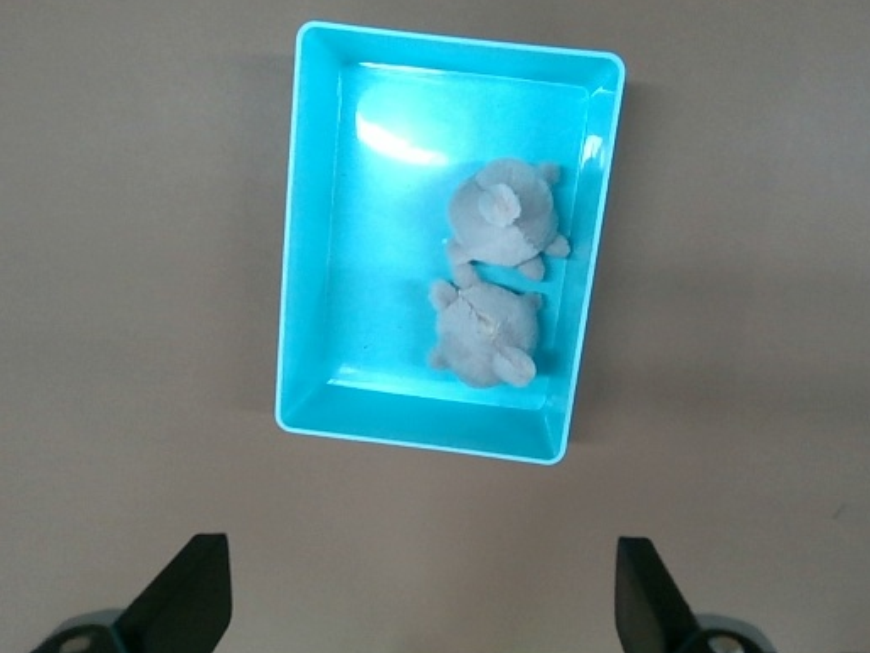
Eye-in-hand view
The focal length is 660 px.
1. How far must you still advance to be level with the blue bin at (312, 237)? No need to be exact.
Around 16 inches forward.
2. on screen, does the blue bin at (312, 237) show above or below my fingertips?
In the photo, the blue bin at (312, 237) is above the fingertips.
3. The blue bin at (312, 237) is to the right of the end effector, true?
No.
